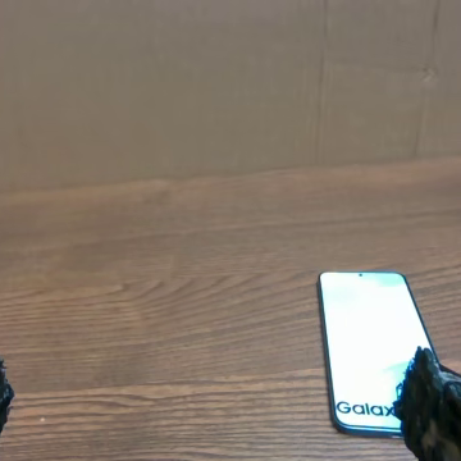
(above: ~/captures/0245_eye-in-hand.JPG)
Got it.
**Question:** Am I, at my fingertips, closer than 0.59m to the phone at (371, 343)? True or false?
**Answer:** True.

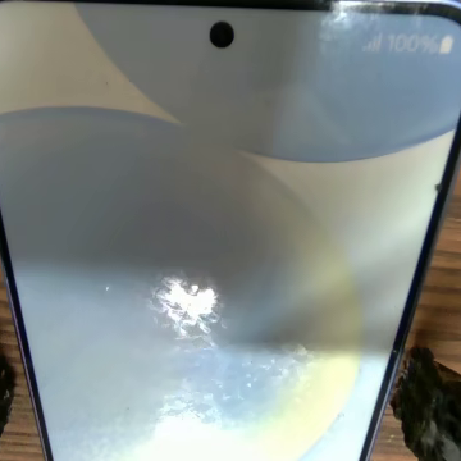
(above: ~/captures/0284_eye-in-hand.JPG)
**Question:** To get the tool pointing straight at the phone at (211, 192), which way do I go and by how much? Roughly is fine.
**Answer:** 0.00m right and 0.05m up.

